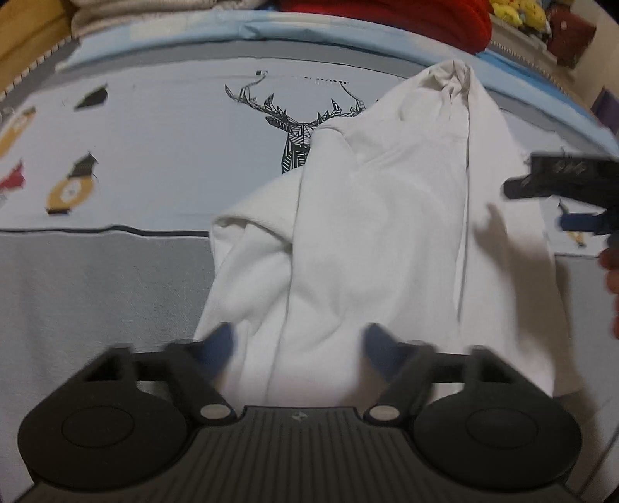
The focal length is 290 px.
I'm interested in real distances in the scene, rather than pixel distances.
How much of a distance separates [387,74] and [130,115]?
1.221ft

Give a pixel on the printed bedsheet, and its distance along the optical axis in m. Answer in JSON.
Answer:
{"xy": [162, 147], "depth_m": 0.238}

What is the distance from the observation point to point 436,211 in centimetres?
20.0

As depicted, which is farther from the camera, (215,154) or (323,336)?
(215,154)

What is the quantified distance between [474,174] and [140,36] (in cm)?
62.4

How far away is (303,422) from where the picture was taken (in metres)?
0.057

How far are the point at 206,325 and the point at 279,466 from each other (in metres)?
0.121

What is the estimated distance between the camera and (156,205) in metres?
0.206

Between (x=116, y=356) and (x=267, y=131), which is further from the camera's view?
(x=267, y=131)

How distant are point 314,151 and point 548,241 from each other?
0.270 meters

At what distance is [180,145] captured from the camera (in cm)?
24.1

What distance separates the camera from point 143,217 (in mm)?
200

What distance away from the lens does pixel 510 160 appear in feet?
0.896

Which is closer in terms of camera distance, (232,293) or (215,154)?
(232,293)

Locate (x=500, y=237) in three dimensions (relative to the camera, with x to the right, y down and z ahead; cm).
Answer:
(18.0, -1.9, 21.5)

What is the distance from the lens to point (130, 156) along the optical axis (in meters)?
0.229

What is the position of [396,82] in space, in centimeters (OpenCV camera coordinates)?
(14.5, -26.9, 36.3)

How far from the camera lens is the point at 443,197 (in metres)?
0.210
